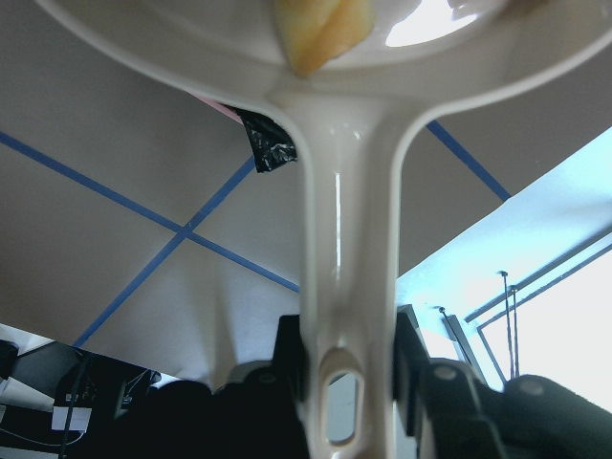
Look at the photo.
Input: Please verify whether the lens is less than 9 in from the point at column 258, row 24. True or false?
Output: True
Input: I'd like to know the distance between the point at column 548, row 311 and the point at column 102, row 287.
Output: 68.0 in
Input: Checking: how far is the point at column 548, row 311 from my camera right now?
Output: 68.7 in
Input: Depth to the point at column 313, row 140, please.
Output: 5.9 in
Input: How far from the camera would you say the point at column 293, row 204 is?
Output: 17.2 in
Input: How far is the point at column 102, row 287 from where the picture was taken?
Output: 18.7 in
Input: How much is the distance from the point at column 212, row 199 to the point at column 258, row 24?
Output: 10.0 in
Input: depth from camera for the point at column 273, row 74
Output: 7.2 in
